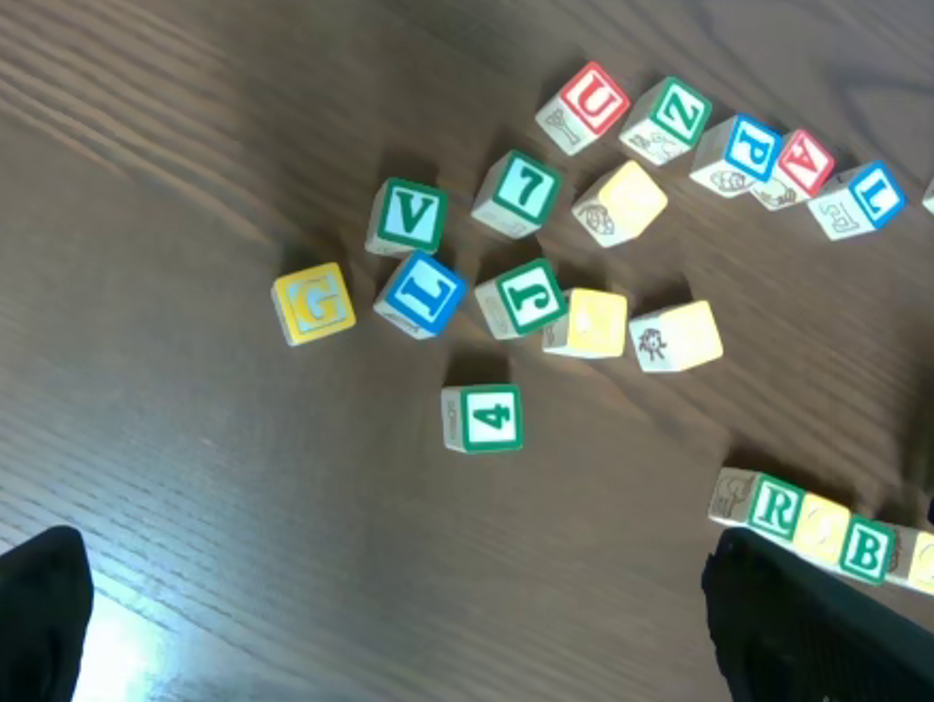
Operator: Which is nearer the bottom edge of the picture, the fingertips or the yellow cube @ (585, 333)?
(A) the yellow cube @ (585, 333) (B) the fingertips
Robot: (B) the fingertips
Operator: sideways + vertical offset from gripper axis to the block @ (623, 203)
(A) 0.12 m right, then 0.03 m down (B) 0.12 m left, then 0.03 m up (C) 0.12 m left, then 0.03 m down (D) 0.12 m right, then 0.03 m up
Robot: (A) 0.12 m right, then 0.03 m down
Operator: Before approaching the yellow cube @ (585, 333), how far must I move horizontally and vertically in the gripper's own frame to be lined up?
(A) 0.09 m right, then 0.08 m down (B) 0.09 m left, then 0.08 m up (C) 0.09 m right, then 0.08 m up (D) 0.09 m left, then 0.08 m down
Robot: (A) 0.09 m right, then 0.08 m down
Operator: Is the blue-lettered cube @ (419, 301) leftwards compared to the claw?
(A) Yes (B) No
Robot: (B) No
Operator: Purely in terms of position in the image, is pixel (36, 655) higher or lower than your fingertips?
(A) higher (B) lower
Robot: (B) lower
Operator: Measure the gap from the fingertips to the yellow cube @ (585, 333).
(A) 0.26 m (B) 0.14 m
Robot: (A) 0.26 m
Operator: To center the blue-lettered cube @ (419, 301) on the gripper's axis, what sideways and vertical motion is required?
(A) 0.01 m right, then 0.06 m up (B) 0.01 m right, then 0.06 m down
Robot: (B) 0.01 m right, then 0.06 m down
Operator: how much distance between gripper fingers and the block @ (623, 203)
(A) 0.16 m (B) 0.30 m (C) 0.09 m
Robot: (B) 0.30 m
